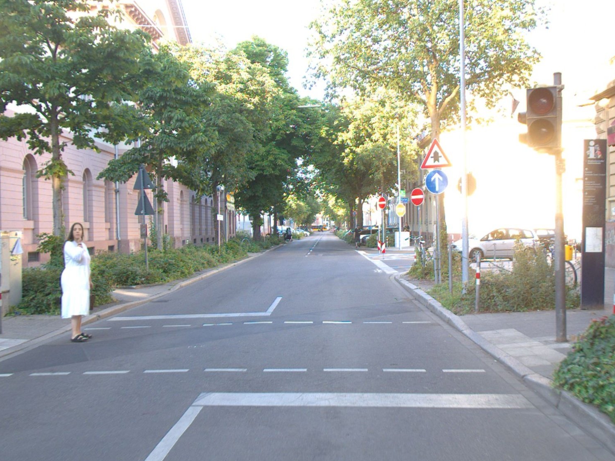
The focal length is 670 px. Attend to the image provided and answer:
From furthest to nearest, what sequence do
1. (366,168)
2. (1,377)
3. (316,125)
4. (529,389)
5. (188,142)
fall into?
1. (366,168)
2. (316,125)
3. (188,142)
4. (1,377)
5. (529,389)

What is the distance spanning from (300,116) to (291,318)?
129 feet

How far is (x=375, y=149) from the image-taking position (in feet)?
154

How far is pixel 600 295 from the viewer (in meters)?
10.9

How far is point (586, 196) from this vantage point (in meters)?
11.3

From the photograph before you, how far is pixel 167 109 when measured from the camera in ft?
74.8

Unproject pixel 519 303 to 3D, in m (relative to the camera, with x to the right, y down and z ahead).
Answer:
(3.87, 1.26, 11.95)

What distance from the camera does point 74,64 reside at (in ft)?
45.8

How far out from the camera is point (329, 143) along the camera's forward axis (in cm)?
5175

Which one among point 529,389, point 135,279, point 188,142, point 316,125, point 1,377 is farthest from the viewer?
point 316,125

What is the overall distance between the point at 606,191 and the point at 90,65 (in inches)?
395

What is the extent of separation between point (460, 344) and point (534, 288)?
3.94 meters

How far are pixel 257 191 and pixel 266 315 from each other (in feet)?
131

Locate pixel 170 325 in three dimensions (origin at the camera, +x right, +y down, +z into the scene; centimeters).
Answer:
(-239, 158, 1174)

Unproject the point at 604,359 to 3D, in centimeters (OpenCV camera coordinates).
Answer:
(265, 110, 583)

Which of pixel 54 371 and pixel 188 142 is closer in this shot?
pixel 54 371

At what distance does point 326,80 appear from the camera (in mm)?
22825

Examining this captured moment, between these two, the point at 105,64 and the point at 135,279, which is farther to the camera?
the point at 135,279

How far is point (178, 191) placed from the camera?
4917 centimetres

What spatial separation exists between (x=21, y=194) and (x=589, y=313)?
2130 cm

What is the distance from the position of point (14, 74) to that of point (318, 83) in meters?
11.2

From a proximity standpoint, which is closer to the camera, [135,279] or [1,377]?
[1,377]

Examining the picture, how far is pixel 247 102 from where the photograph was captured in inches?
1354
